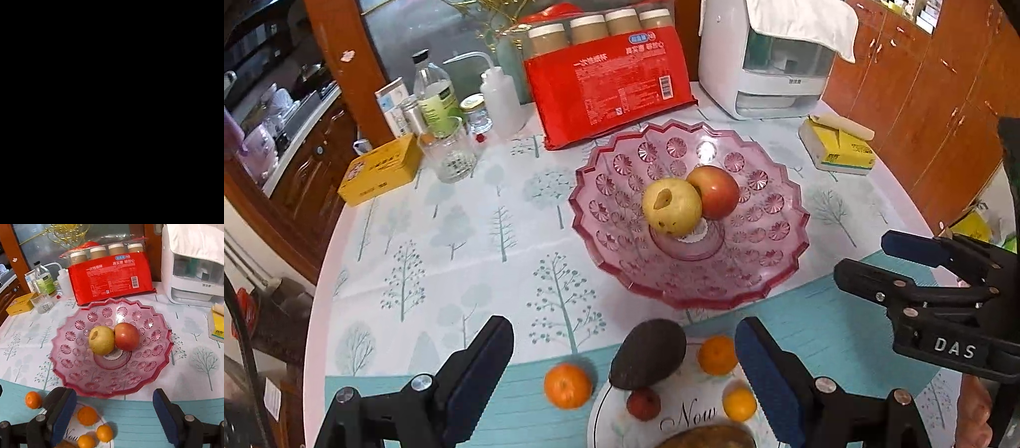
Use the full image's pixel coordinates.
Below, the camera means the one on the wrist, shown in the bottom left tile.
The estimated width of the pear near (101, 340) is 6 cm.
